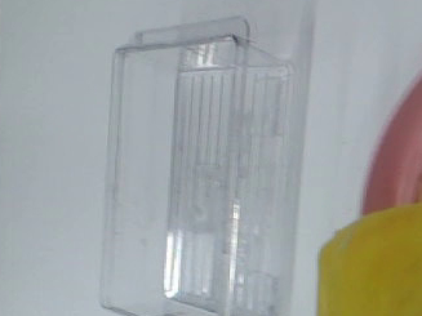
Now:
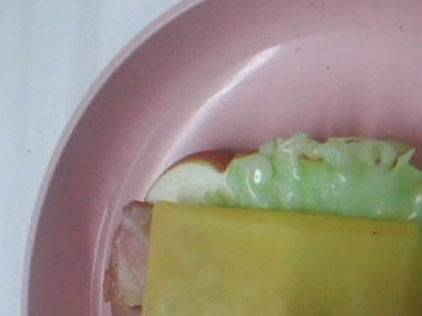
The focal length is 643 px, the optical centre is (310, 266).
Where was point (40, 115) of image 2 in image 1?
[355, 118]
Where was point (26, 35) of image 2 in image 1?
[347, 67]
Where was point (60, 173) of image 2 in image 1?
[383, 144]
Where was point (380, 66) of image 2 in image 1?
out of view
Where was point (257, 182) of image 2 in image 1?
out of view
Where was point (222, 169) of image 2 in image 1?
out of view
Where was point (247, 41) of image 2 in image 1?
out of view
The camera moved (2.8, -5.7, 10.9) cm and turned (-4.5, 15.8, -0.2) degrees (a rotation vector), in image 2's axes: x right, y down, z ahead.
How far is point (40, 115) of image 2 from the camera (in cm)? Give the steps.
Match in image 1: (355, 118)
Lens distortion: small
With the camera's turn undone = (355, 118) rotated by (4.5, -15.8, 0.2) degrees = (175, 60)
Shift in x = 175 - 40 = 135 px
Pixels from centre = 175 - 310 = -135 px
Depth = (focal length * move right - pixels from centre * move ahead) / shift = (643 * 2.8 - (-135) * 10.9) / 135 = (1800.4 - (-1471.5)) / 135 = 3271.9 / 135 = 24.2 cm
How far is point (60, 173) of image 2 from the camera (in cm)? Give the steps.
Match in image 1: (383, 144)
Lens distortion: small
With the camera's turn undone = (383, 144) rotated by (4.5, -15.8, 0.2) degrees = (205, 89)
Shift in x = 205 - 60 = 145 px
Pixels from centre = 205 - 310 = -105 px
Depth = (focal length * move right - pixels from centre * move ahead) / shift = (643 * 2.8 - (-105) * 10.9) / 145 = (1800.4 - (-1144.5)) / 145 = 2944.9 / 145 = 20.3 cm
